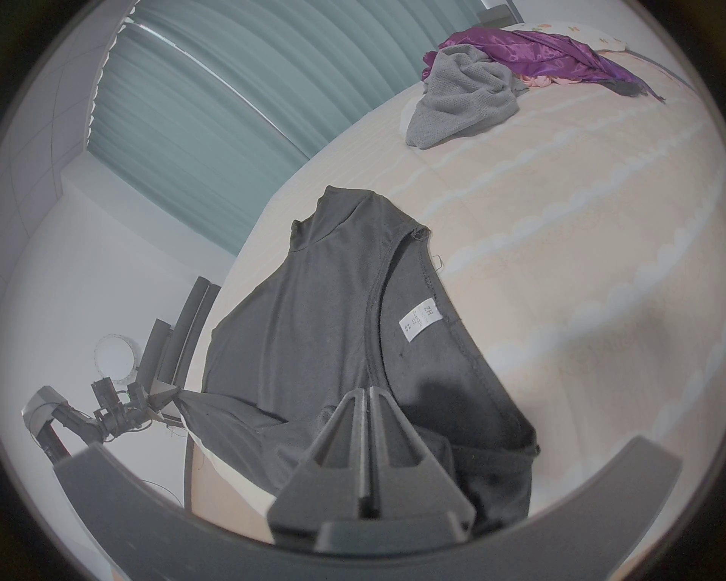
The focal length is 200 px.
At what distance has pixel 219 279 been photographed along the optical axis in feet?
6.812

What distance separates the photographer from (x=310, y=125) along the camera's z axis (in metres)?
1.108

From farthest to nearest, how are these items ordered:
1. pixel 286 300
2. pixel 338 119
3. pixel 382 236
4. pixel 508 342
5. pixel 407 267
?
pixel 338 119, pixel 286 300, pixel 382 236, pixel 407 267, pixel 508 342

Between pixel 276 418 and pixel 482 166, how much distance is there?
34.4cm

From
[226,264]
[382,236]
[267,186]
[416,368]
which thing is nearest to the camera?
[416,368]

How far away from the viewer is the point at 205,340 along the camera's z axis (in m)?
0.593

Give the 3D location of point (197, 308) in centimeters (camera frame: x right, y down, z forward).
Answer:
(-180.7, 19.1, 174.6)

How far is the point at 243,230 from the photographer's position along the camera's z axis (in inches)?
75.86

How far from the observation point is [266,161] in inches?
51.98

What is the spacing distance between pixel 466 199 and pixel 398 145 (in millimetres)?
244

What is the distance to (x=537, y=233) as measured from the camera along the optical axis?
10.8cm

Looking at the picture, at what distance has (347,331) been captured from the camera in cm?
17.6

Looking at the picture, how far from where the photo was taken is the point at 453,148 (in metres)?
0.208

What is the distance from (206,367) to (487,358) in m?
0.585

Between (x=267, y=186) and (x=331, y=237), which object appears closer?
(x=331, y=237)

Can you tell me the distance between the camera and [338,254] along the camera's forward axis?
9.76 inches

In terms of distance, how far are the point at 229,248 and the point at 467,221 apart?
274.2cm

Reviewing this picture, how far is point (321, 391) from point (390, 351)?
7.5cm

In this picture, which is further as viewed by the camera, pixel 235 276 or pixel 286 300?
pixel 235 276

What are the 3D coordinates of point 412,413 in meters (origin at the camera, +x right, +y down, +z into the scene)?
(0.031, 0.077, 0.109)

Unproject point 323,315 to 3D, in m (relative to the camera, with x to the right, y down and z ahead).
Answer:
(-0.043, 0.027, 0.210)

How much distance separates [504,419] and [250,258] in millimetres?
733

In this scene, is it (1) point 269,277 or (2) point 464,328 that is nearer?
(2) point 464,328
